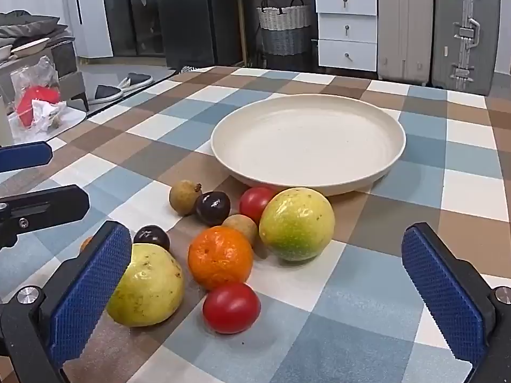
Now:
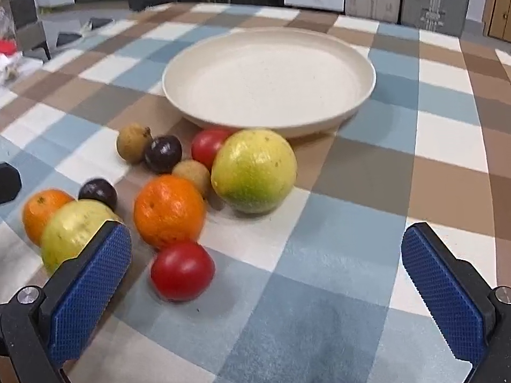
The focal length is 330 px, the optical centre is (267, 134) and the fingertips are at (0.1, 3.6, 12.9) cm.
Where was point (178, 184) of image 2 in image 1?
[229, 233]
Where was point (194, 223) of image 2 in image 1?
[243, 268]
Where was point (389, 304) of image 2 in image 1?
[414, 339]
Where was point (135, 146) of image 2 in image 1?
[187, 200]
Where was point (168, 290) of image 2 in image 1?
[217, 324]
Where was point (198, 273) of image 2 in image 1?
[245, 310]
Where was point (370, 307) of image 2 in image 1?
[396, 342]
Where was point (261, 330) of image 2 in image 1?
[298, 361]
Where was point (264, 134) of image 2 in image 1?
[307, 192]
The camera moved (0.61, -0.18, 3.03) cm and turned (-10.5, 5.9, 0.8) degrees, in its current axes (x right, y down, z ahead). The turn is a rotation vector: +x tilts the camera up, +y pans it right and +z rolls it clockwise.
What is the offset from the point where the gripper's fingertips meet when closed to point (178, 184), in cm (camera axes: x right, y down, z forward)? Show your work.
In image 1: (229, 233)
Lens distortion: too large to triangulate
Estimated depth: about 18.8 cm
Right of the camera: about -5.3 cm
Down from the camera: about 2.9 cm
From the fingertips = (right, down, depth) - fingertips = (-5.3, 2.9, 18.8) - (0.1, 3.6, 12.9) = (-5.4, -0.7, 5.9) cm
If I closed now, would that point be between the fingertips? no
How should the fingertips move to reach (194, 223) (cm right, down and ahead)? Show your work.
In image 1: (243, 268)
Lens distortion: too large to triangulate
Estimated depth: about 18.1 cm
Right of the camera: about -4.2 cm
Down from the camera: about 5.1 cm
From the fingertips = (right, down, depth) - fingertips = (-4.2, 5.1, 18.1) - (0.1, 3.6, 12.9) = (-4.3, 1.5, 5.2) cm
If I closed now, would that point be between the fingertips? no
